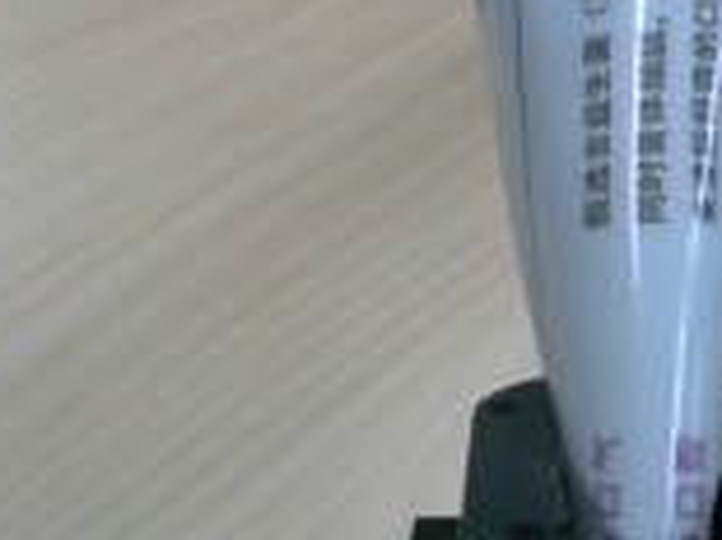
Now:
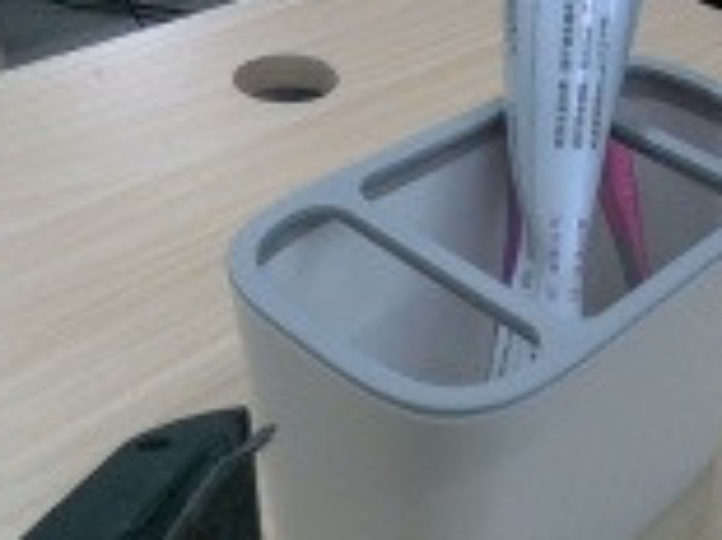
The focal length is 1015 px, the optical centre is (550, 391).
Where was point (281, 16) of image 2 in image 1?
out of view
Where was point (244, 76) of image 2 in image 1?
out of view
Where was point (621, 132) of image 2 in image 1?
out of view
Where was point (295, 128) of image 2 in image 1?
out of view
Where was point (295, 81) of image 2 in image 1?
out of view
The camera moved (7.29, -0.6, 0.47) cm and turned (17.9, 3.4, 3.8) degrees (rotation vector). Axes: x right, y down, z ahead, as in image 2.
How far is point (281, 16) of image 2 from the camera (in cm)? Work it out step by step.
Same point in image 1: out of view, so can't triangulate
Estimated depth ≈ 53.4 cm
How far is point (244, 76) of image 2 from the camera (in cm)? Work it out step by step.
Same point in image 1: out of view, so can't triangulate
Estimated depth ≈ 49.3 cm
